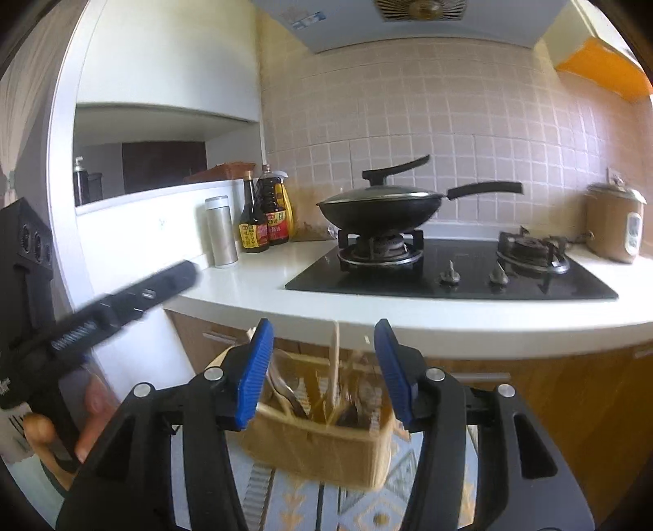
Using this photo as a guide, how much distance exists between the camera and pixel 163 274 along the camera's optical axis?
0.128 metres

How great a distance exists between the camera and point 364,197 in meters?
0.474

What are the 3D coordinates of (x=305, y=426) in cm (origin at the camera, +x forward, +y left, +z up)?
(15.9, 1.5, -11.9)

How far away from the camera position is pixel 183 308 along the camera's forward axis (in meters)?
0.513

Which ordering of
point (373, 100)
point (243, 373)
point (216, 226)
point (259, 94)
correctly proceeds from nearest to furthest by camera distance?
1. point (243, 373)
2. point (216, 226)
3. point (373, 100)
4. point (259, 94)

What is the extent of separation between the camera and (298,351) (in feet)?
1.361

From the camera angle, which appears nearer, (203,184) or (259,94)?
(203,184)

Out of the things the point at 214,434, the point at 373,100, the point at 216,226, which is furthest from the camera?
the point at 373,100

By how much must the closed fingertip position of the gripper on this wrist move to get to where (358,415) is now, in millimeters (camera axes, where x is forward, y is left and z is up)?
(63, -28, -95)

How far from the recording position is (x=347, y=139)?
0.821 m

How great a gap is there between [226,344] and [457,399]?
0.525 m

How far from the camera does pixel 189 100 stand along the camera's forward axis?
0.553 meters

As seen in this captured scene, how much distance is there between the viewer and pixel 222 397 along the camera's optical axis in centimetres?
6.9

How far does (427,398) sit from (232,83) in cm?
102.2

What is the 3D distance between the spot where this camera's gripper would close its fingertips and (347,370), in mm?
103

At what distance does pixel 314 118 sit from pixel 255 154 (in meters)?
0.282

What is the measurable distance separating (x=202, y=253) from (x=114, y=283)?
0.295m

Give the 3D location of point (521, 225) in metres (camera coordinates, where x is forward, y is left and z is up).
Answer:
(0.681, -0.692, 0.142)

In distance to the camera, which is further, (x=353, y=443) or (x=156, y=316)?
(x=156, y=316)

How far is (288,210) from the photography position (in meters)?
0.920

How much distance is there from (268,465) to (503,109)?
1.092m

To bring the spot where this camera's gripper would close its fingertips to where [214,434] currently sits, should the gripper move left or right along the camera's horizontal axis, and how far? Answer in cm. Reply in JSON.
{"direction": "left", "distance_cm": 3.2}

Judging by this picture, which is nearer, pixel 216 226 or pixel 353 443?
pixel 353 443

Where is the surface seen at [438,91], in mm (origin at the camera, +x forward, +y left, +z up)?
(644, -385, 594)

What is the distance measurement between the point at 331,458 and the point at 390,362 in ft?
0.526

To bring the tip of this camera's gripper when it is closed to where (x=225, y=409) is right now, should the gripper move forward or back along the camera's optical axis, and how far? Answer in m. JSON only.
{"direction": "back", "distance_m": 0.065}

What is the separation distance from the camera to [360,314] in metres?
0.370
